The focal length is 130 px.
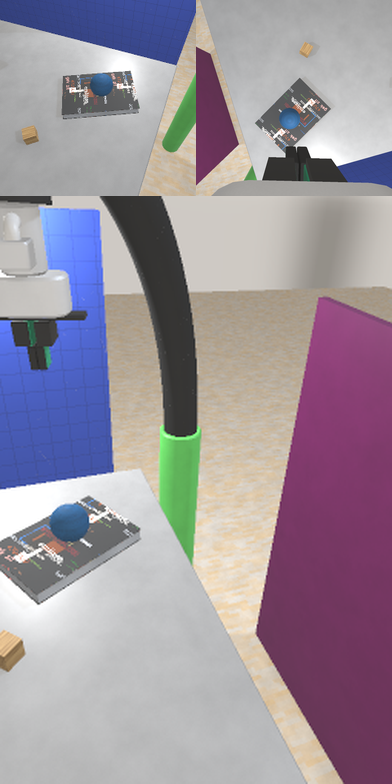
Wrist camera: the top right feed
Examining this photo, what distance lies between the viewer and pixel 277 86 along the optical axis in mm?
397

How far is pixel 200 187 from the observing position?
104.1 centimetres

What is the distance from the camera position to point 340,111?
1.324 ft

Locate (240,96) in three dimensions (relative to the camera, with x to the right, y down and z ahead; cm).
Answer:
(-16.6, -0.6, 39.5)

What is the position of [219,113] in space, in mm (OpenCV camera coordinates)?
(-529, 109, 895)

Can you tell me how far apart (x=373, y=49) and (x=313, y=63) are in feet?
0.598

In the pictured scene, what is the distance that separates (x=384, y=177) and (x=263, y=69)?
836 mm

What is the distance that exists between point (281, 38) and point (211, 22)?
22.2cm

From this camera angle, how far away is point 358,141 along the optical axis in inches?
16.04

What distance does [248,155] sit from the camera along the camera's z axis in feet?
3.421

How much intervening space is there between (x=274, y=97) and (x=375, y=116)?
0.311 m

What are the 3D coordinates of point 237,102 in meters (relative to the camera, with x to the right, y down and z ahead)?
(-0.176, 0.013, 0.395)

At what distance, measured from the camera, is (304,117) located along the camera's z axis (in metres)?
0.381

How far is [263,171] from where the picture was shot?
0.403 metres

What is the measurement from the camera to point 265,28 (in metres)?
0.391

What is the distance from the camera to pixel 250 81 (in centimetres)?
39.4
